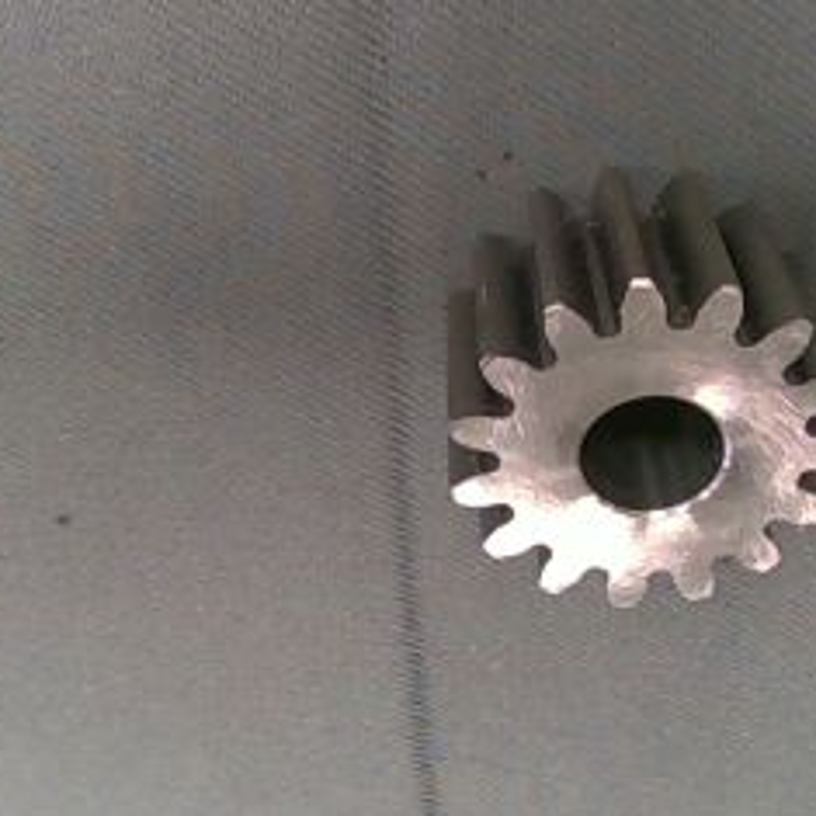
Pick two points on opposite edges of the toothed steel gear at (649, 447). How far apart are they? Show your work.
True size ~ 3.9 cm
Edges: (649, 213), (649, 578)
Size in the image = 578 - 213 = 365 px
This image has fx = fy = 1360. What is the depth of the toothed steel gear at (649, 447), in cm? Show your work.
Distance = focal length * true size / size in the image = 1360 * 3.9 / 365 = 14.5 cm
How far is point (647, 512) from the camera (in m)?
0.140
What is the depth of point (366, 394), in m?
0.163
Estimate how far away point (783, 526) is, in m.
0.173
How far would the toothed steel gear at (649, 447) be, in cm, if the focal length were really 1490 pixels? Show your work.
Distance = focal length * true size / size in the image = 1490 * 3.9 / 365 = 15.9 cm
